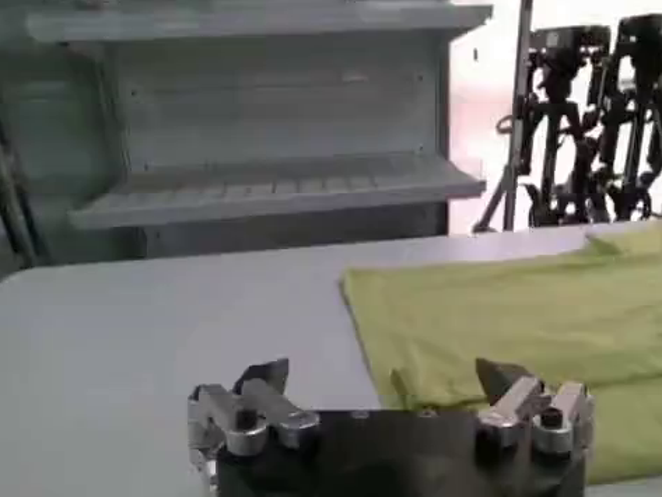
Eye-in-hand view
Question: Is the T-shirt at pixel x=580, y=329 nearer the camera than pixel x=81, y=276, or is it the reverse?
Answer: the T-shirt at pixel x=580, y=329

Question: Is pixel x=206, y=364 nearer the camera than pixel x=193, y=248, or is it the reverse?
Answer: pixel x=206, y=364

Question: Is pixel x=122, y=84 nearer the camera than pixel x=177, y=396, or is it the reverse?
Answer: pixel x=177, y=396

